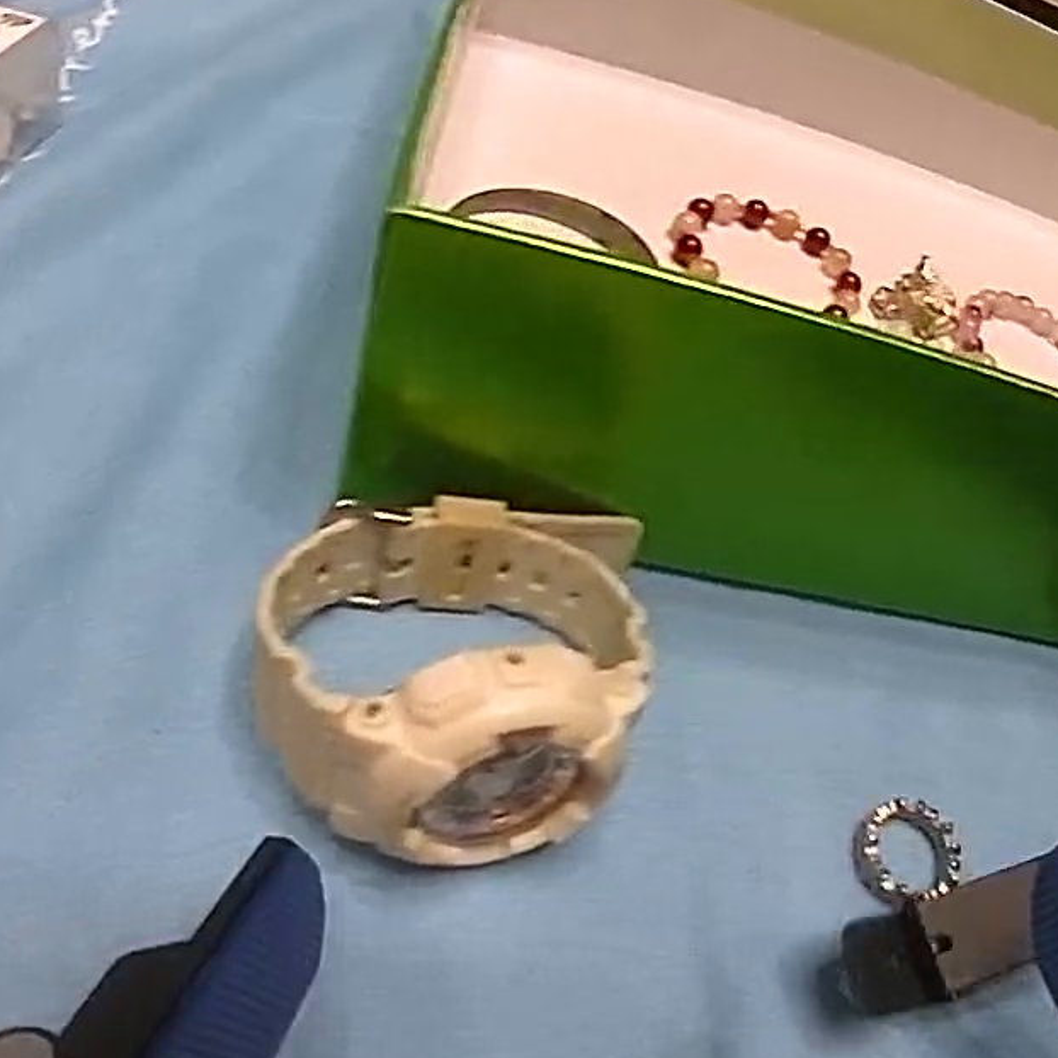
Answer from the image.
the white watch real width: 0.06 m.
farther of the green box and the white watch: The green box.
